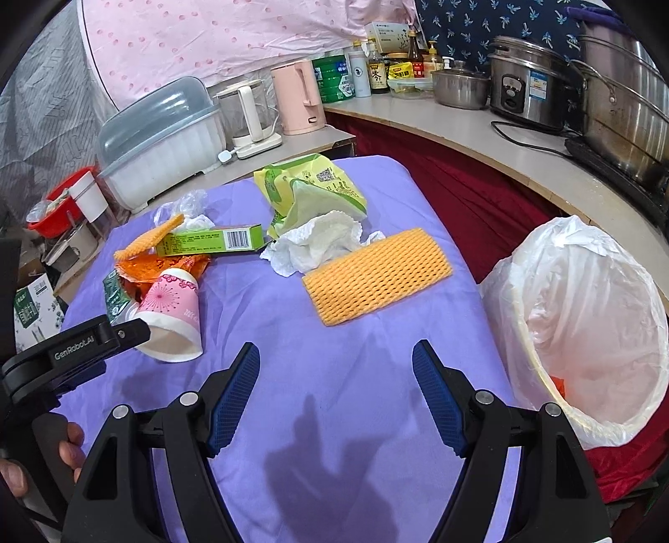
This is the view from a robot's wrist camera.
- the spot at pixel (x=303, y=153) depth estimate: 597 mm
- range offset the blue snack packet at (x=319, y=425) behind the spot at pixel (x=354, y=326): blue snack packet not visible
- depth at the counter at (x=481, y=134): 413 mm
